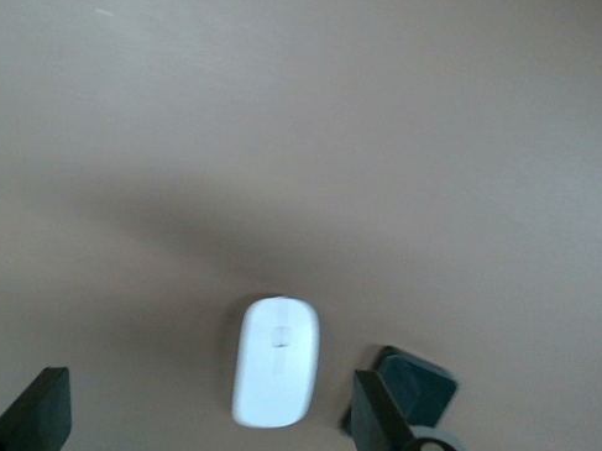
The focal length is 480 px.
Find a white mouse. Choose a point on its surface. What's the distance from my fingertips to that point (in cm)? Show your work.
Where the fingertips would meet: at (212, 380), depth ~ 16.4 cm
White mouse: at (278, 345), depth ~ 37.4 cm
Forward = object depth - fingertip depth = 37.4 - 16.4 = 21.0 cm
Right of the fingertips ~ 3.9 cm
Down from the fingertips ~ 5.2 cm
Distance = sqrt(forward**2 + right**2 + down**2) = sqrt(21.0**2 + 3.9**2 + 5.2**2) = 22.0 cm
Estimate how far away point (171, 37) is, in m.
0.34
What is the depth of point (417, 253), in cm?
39.1
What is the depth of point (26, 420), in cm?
12.1
